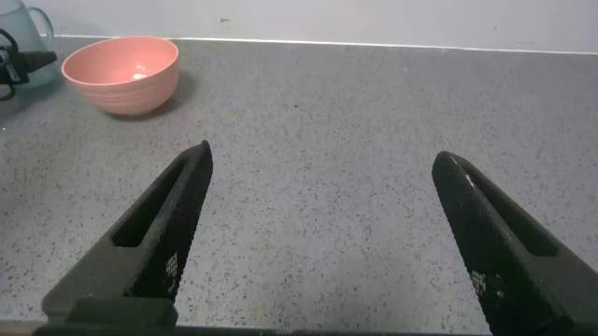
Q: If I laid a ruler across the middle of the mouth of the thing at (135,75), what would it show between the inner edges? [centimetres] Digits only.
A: 14
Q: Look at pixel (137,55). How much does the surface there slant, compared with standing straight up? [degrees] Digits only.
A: 32
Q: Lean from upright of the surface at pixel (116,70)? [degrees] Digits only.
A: 33
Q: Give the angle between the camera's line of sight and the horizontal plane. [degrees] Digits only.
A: 45
